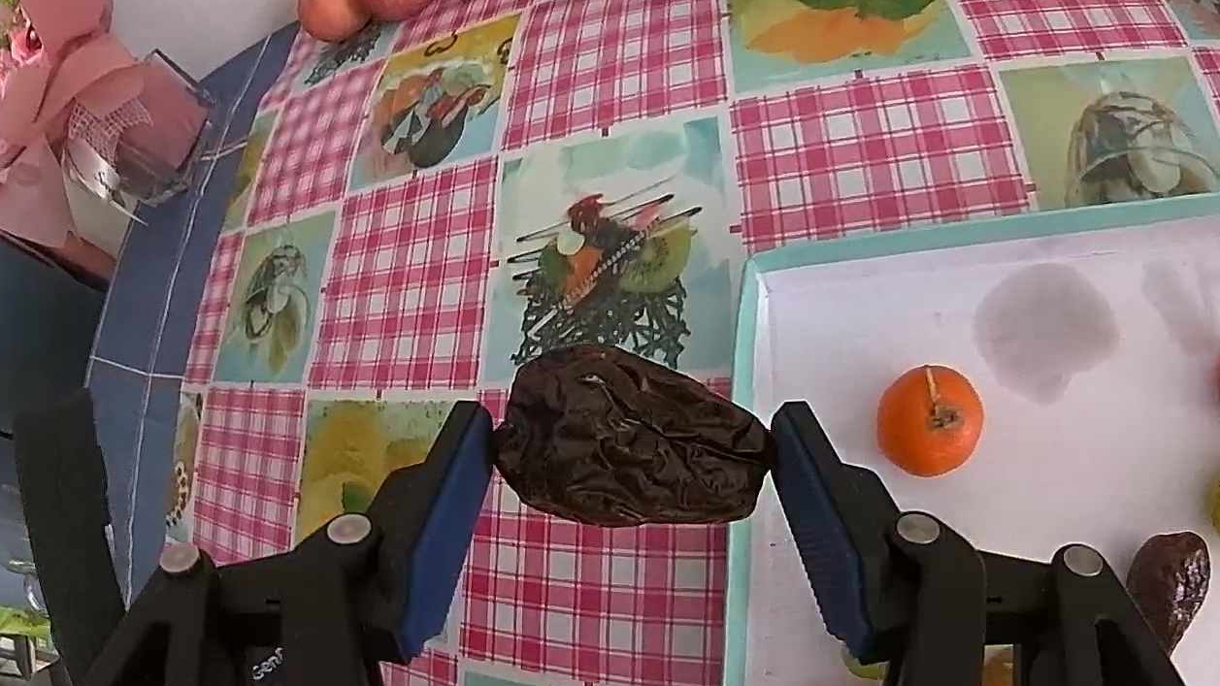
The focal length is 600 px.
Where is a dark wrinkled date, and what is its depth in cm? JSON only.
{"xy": [605, 437], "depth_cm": 10.4}
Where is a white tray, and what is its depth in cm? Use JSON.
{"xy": [1105, 464], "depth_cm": 15.0}
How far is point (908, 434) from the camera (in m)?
0.162
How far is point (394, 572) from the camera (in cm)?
6.9
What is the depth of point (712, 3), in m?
0.298
